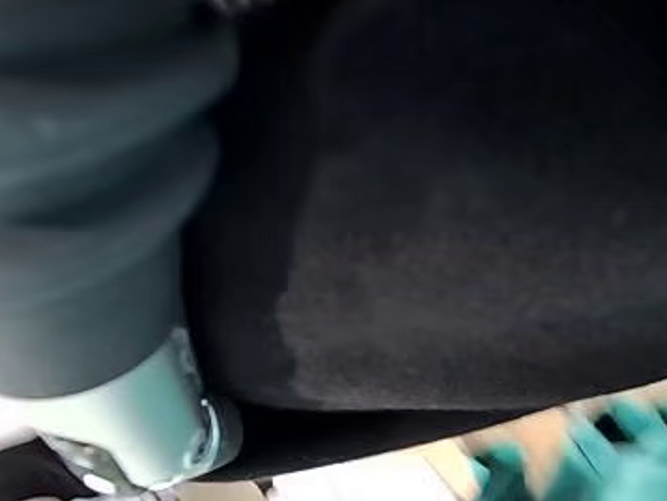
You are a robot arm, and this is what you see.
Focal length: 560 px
How much farther from the camera is the point at (595,257) than the point at (163,337), in metres?
Answer: 0.031 m.
